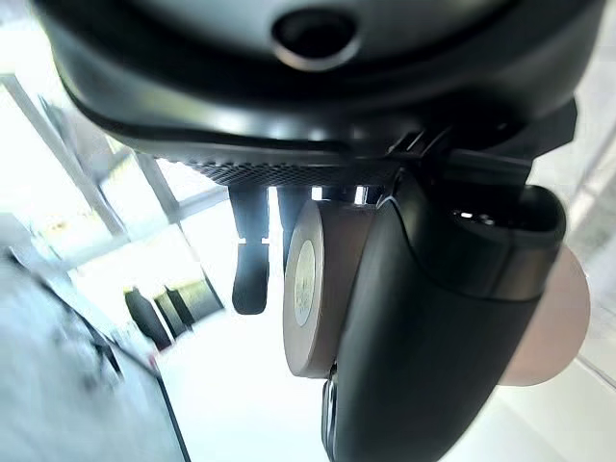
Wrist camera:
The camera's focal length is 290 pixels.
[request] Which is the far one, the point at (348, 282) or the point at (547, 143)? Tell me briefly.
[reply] the point at (348, 282)
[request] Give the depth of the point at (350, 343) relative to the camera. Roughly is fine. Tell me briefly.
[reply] Roughly 8 centimeters from the viewpoint.
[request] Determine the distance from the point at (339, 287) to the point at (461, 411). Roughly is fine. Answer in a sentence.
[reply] That's roughly 4 centimeters.
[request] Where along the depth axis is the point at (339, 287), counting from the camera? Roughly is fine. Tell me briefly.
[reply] Estimated at 8 centimeters.
